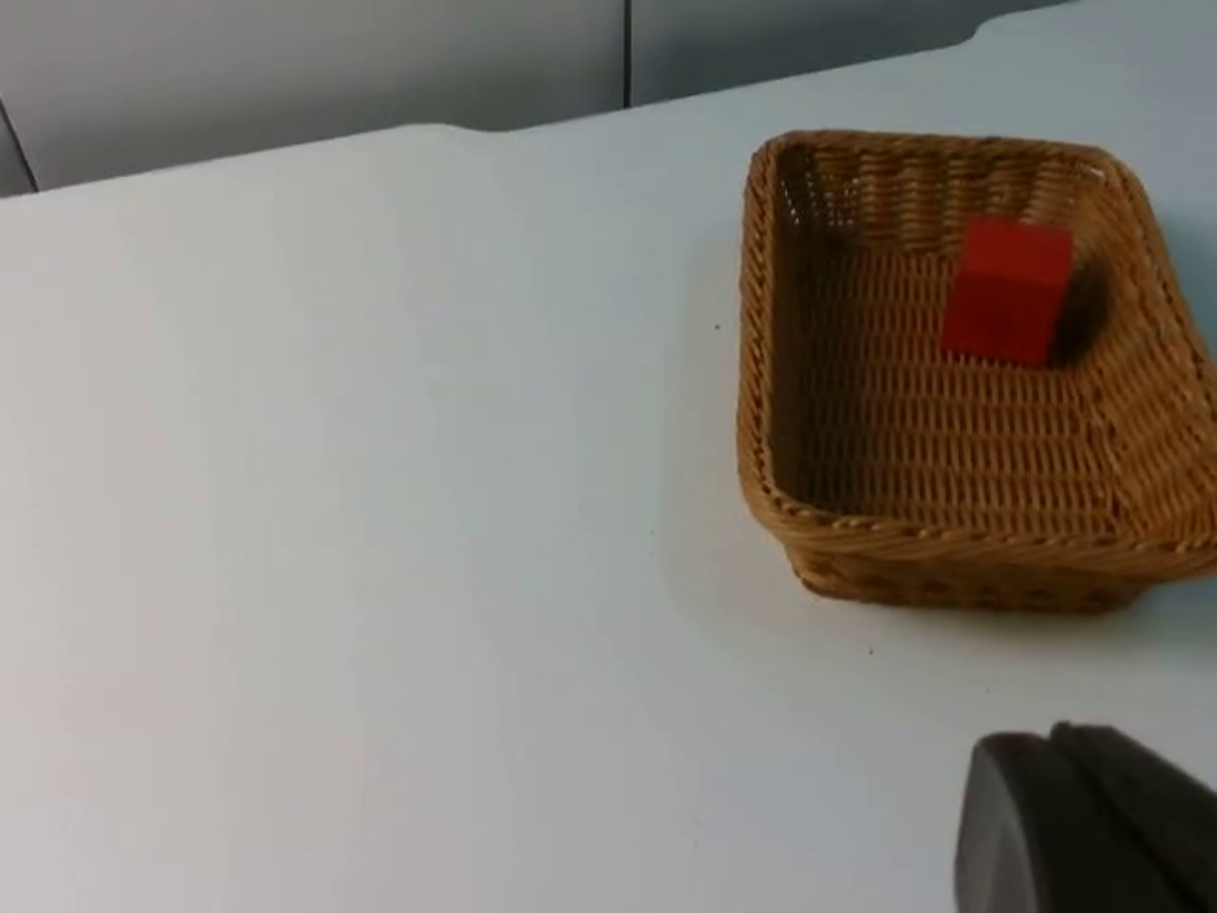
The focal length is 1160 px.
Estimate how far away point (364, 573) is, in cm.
50.5
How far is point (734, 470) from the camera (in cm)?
54.8
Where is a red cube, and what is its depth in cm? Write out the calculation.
Location: (1008, 290)
Edge pixels: (992, 362), (1024, 223)
Size in the image = √((1024 − 992)² + (362 − 223)²) = 143 px
True size ≈ 6.9 cm
Distance = focal length × true size ÷ size in the image = 1160 × 6.9 ÷ 143 = 56.0 cm
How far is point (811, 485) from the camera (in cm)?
53.0
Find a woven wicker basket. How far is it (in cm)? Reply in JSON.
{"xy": [913, 560], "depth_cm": 45.0}
